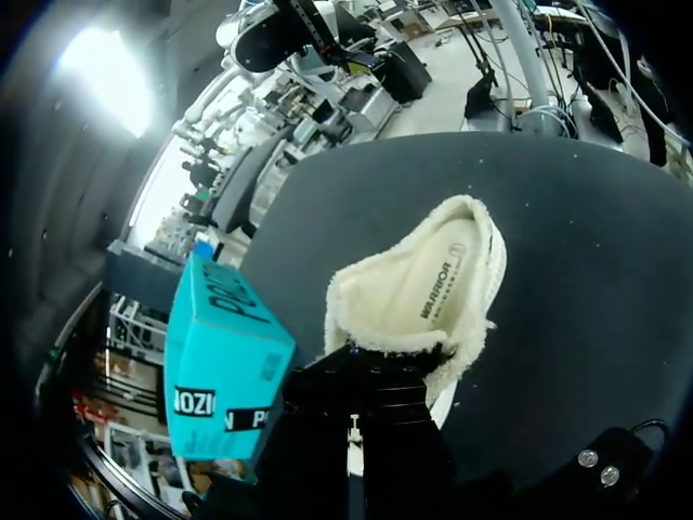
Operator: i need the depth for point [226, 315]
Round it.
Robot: 27 cm.
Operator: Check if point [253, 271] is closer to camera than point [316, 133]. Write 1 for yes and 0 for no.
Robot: 1
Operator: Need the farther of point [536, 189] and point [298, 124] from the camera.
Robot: Point [298, 124].
